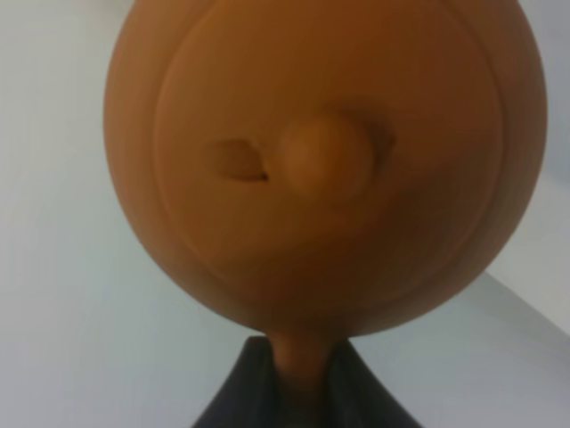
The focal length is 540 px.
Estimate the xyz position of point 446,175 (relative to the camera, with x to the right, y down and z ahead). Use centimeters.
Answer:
(2.8, -0.8, 9.6)

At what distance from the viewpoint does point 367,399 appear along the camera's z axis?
9.1 centimetres

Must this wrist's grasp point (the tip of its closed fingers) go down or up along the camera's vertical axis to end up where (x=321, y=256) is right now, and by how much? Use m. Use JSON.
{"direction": "up", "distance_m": 0.023}

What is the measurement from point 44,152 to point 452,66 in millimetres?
304

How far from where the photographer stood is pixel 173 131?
0.308 ft

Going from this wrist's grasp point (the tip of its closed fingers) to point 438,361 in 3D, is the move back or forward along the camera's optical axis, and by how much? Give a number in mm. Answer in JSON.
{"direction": "forward", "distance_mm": 202}

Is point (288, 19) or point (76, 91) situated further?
point (76, 91)

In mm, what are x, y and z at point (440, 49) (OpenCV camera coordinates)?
(25, -28, 90)

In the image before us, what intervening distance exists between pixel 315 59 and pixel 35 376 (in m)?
0.33

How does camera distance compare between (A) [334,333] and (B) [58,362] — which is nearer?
(A) [334,333]

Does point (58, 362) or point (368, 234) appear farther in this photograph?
point (58, 362)

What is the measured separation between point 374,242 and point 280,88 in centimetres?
3.2

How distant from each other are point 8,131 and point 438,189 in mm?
315

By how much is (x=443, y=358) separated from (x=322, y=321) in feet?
0.80

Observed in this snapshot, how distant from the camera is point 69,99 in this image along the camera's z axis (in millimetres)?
336

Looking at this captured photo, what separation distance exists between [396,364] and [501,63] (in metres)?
0.26

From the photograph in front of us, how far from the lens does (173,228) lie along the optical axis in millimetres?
100

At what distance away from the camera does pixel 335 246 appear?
0.10 metres

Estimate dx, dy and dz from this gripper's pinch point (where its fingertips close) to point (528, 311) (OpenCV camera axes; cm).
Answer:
(12.3, 2.0, 16.6)

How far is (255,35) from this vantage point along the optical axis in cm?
8.8

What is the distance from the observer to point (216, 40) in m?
0.09

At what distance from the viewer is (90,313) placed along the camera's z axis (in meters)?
0.34

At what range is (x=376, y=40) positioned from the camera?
8.7 centimetres

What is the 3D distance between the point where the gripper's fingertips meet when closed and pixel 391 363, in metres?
0.22

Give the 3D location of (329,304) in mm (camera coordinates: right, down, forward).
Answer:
(8, 16, 103)
